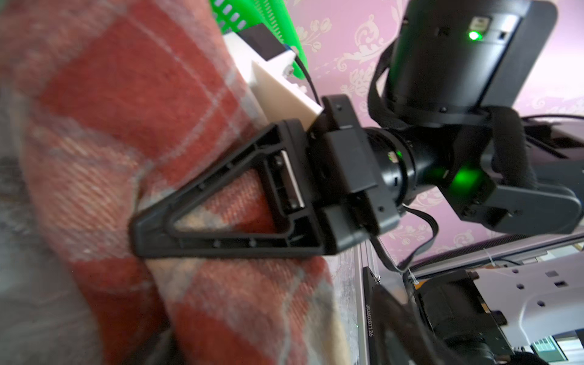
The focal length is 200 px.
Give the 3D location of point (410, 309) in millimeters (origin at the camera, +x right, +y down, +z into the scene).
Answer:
(49, 50, 84)

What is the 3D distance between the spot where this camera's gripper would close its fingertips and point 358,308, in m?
0.273

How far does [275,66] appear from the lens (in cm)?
14.2

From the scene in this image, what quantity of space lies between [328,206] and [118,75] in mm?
91

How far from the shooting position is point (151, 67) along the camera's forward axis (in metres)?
0.069

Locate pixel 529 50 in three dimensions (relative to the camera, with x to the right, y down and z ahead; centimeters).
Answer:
(11.7, -5.9, 10.0)

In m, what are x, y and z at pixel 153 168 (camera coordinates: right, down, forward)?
(-0.055, -0.004, 0.083)

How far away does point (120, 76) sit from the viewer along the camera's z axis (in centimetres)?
6.4

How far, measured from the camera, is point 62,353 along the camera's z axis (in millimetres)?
81

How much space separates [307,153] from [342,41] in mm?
440

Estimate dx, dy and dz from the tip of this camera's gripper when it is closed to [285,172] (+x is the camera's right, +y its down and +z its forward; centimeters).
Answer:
(-0.2, -5.4, 0.8)

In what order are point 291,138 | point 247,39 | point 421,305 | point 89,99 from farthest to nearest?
point 421,305
point 247,39
point 291,138
point 89,99

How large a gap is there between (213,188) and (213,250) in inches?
0.98

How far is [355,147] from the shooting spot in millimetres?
100

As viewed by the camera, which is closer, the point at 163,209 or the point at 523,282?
the point at 163,209

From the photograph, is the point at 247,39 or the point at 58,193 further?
the point at 247,39

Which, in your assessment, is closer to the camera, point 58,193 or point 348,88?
point 58,193

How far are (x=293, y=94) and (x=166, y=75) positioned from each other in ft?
0.225

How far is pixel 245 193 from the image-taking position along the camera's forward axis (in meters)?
0.102

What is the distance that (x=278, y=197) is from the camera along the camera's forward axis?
0.334 ft

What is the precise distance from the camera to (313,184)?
105mm

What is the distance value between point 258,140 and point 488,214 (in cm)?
16.4

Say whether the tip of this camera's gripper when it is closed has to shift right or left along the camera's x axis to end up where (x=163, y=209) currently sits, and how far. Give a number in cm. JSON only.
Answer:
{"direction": "left", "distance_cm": 5.3}

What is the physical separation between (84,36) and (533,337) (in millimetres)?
420

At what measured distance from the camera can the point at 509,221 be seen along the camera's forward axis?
0.136 m

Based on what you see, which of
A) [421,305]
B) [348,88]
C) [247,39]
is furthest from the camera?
[348,88]

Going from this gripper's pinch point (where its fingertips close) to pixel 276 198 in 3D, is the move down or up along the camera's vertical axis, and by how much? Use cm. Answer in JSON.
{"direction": "up", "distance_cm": 4.2}
